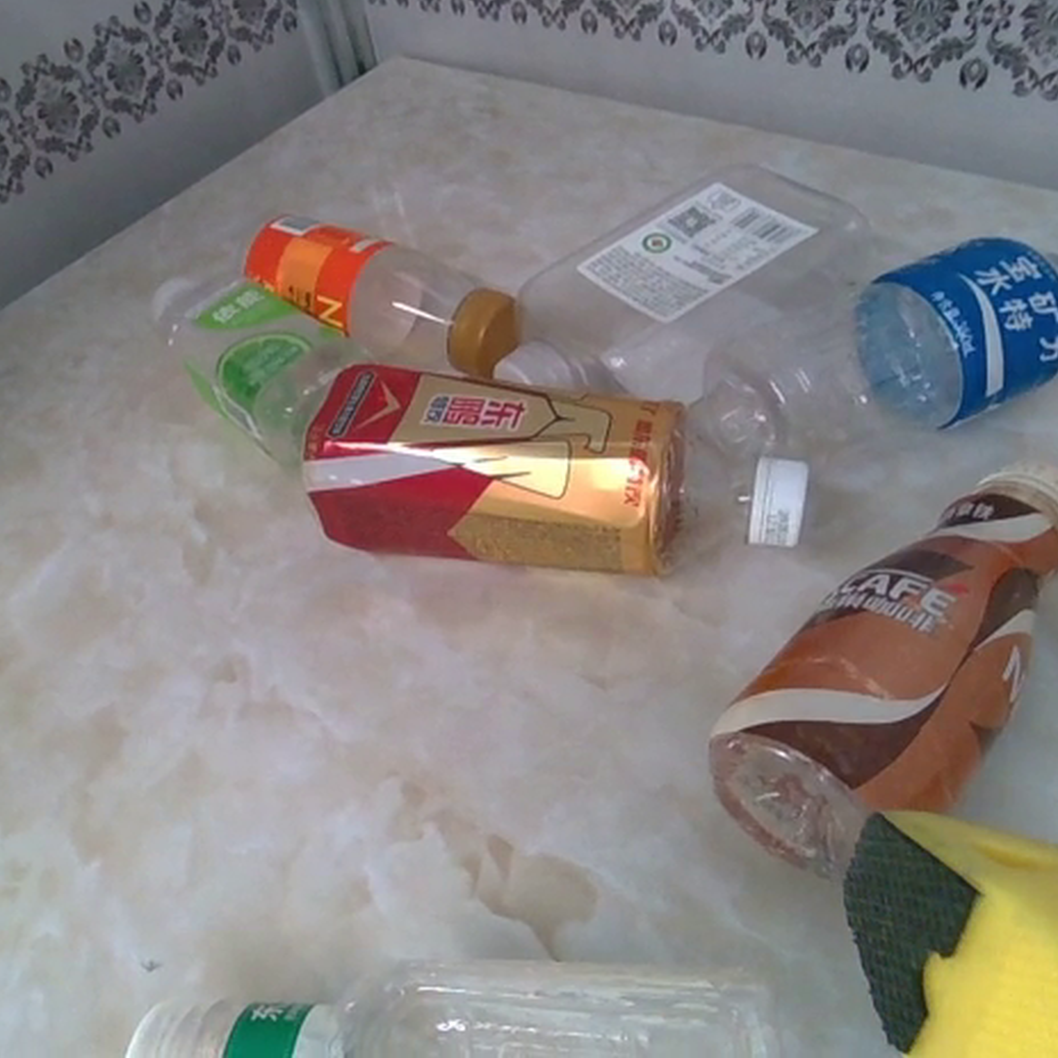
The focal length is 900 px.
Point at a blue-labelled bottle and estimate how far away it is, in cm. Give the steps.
Location: (970, 327)
Edges: (886, 274), (946, 424)
Span in pixels = √((946 − 886)² + (424 − 274)²) = 162 px
Physical span ≈ 6.2 cm
Distance = focal length × physical span / span in pixels = 900 × 6.2 / 162 = 34.4 cm
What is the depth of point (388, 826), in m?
0.304
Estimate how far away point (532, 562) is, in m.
0.338
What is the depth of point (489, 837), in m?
0.294
